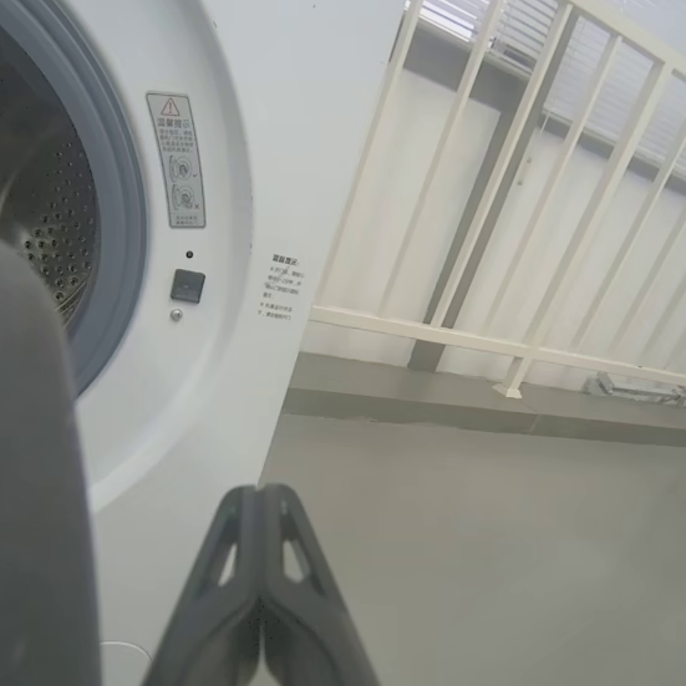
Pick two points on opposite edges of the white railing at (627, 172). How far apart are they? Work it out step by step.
True size ~ 75.4 cm
Edges: (555, 364), (674, 51)
Size in the image = sqrt((674 - 555)**2 + (364 - 51)**2) = 335 px
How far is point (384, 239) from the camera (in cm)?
145.3
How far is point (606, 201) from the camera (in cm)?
141.4
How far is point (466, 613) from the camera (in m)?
0.90
